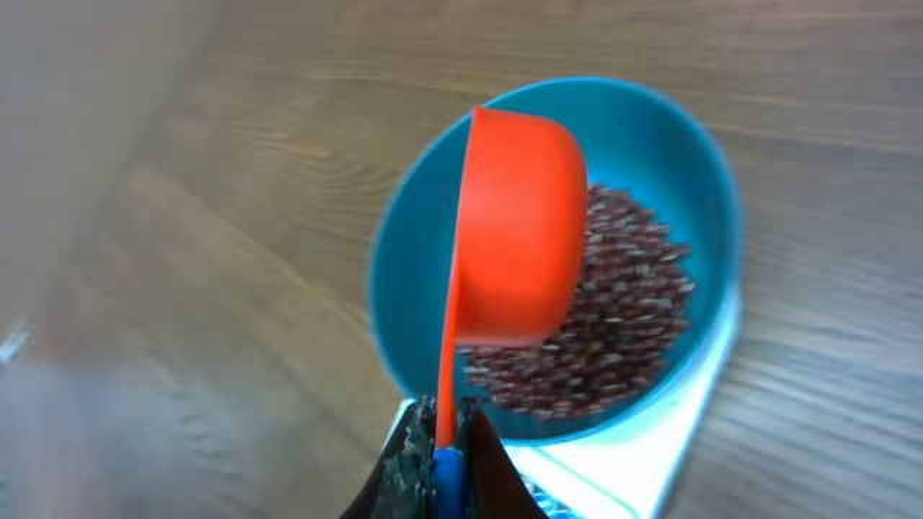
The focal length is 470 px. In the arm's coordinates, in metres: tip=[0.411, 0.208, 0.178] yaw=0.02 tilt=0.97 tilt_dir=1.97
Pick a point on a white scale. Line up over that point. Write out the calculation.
White scale: at (571, 469)
Spot straight below the gripper: (620, 459)
Gap right in the picture: about -0.025 m
Gap up in the picture: about -0.004 m
Picture right, in the arm's axes = (cos(yaw), sin(yaw)) = (cos(0.02), sin(0.02)) = (1.000, 0.020)
Picture up, in the arm's axes = (-sin(yaw), cos(yaw)) = (-0.020, 1.000)
Move = gap right * picture right + gap up * picture up = -0.025 * (1.000, 0.020) + (-0.004) * (-0.020, 1.000) = (-0.025, -0.005) m
Goal = tip + move = (0.411, 0.208) + (-0.025, -0.005) = (0.386, 0.203) m
Distance to move = sqrt((-0.025)^2 + (-0.005)^2) = 0.025 m
Lined up before moving (within 0.02 m)? 0.025 >= 0.02, so no
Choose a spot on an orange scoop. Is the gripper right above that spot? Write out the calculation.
Orange scoop: at (521, 225)
Spot straight below the gripper: (620, 459)
Gap right in the picture: about 0.022 m (as if seen from straight overhead; perspective puts the point's pixel left of the landing spot)
Gap up in the picture: about 0.034 m
Picture right, in the arm's axes = (cos(yaw), sin(yaw)) = (cos(0.02), sin(0.02)) = (1.000, 0.020)
Picture up, in the arm's axes = (-sin(yaw), cos(yaw)) = (-0.020, 1.000)
Move = gap right * picture right + gap up * picture up = 0.022 * (1.000, 0.020) + 0.034 * (-0.020, 1.000) = (0.021, 0.034) m
Goal = tip + move = (0.411, 0.208) + (0.021, 0.034) = (0.432, 0.242) m
Distance to move = sqrt(0.021^2 + 0.034^2) = 0.040 m
Lined up (within 0.02 m)? 0.040 >= 0.02, so no
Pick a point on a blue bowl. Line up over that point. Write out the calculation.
Blue bowl: at (652, 153)
Spot straight below the gripper: (620, 459)
Gap right in the picture: about 0.043 m
Gap up in the picture: about 0.132 m
Picture right, in the arm's axes = (cos(yaw), sin(yaw)) = (cos(0.02), sin(0.02)) = (1.000, 0.020)
Picture up, in the arm's axes = (-sin(yaw), cos(yaw)) = (-0.020, 1.000)
Move = gap right * picture right + gap up * picture up = 0.043 * (1.000, 0.020) + 0.132 * (-0.020, 1.000) = (0.040, 0.133) m
Goal = tip + move = (0.411, 0.208) + (0.040, 0.133) = (0.451, 0.341) m
Distance to move = sqrt(0.040^2 + 0.133^2) = 0.139 m
Lined up before moving (within 0.02 m)? 0.139 >= 0.02, so no
